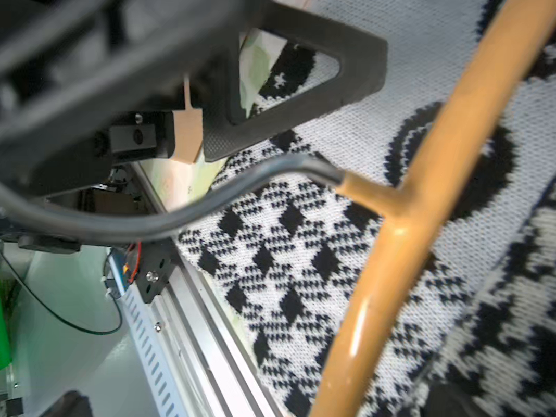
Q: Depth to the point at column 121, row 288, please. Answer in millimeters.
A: 434 millimeters
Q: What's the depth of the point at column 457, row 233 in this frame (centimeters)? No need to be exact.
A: 18 centimeters
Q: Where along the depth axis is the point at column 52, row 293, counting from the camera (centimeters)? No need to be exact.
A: 59 centimeters
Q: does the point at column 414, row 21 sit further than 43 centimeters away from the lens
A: No
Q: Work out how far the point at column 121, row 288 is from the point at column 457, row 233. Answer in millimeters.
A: 392 millimeters
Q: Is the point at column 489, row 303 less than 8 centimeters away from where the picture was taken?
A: No
